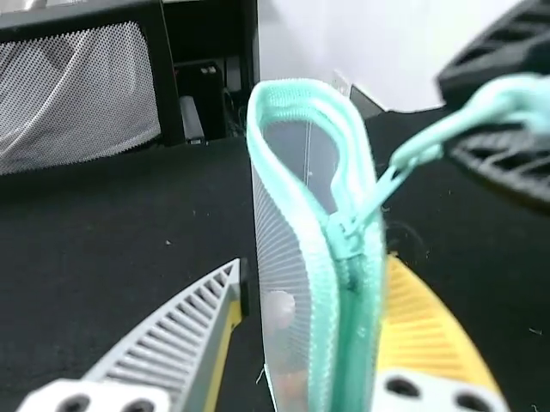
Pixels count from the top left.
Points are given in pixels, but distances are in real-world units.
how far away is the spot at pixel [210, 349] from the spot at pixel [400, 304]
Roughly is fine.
About 5 centimeters apart.
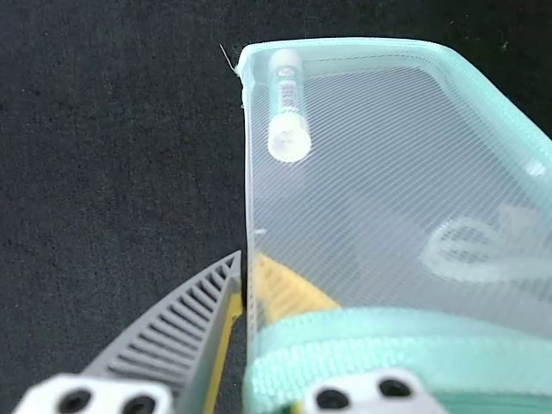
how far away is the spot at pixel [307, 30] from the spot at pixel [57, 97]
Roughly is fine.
About 14 centimeters apart.
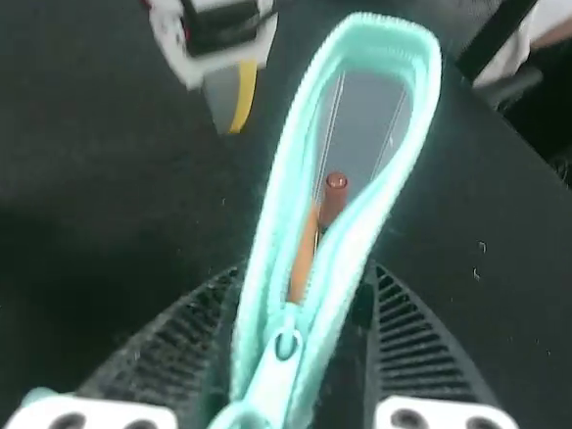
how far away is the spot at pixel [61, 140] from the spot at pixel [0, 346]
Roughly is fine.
About 14 centimeters apart.
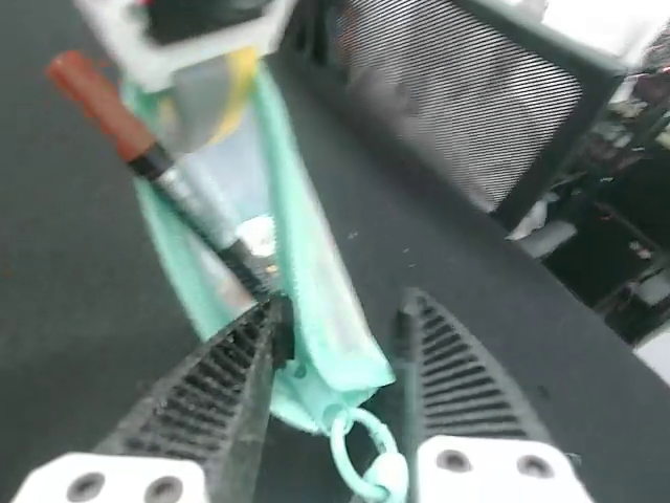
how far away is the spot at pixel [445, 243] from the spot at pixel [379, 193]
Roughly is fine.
About 7 centimeters apart.
